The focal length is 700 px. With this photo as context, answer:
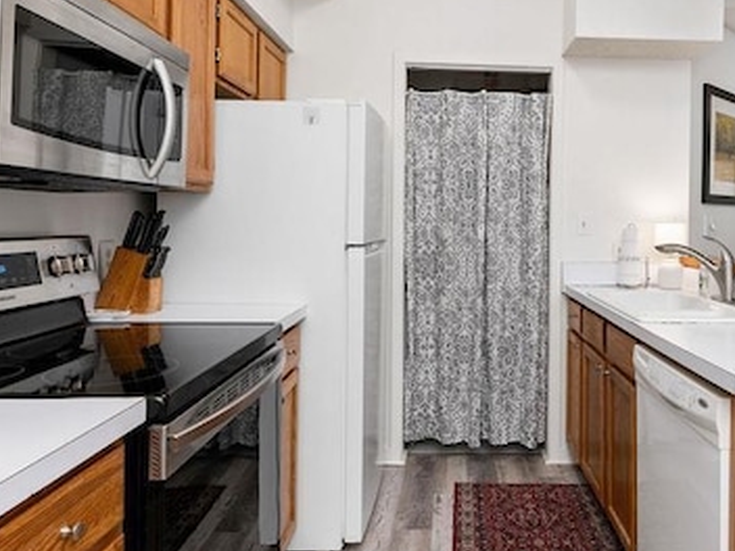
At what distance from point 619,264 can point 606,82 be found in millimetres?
919

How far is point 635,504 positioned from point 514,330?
1487 mm

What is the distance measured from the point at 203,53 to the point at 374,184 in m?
0.78

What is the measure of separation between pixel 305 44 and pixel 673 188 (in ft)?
6.48

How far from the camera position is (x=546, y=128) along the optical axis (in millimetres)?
3413

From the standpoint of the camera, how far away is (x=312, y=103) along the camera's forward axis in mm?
2493

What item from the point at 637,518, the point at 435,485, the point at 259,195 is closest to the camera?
the point at 637,518

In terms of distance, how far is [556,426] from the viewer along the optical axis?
340 centimetres

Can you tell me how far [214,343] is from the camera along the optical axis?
6.03 feet

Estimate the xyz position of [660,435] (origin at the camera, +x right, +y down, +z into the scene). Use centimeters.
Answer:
(77, 42, 176)

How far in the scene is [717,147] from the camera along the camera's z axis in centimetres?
367

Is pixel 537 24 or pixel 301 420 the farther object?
pixel 537 24

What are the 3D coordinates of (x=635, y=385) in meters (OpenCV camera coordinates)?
(0.84, 0.34, 2.10)

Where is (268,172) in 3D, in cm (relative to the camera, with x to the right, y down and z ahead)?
(-34, -37, 252)

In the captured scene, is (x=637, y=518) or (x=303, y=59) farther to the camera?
(x=303, y=59)

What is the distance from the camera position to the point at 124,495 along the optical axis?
1296 millimetres

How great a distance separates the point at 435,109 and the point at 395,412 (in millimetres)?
1526

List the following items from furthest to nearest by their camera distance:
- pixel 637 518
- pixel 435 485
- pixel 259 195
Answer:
1. pixel 435 485
2. pixel 259 195
3. pixel 637 518

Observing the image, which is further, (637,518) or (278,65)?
(278,65)

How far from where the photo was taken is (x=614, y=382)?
2.40 metres

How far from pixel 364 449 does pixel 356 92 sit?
174cm

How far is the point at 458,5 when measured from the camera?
3.34m

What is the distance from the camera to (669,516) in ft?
5.63
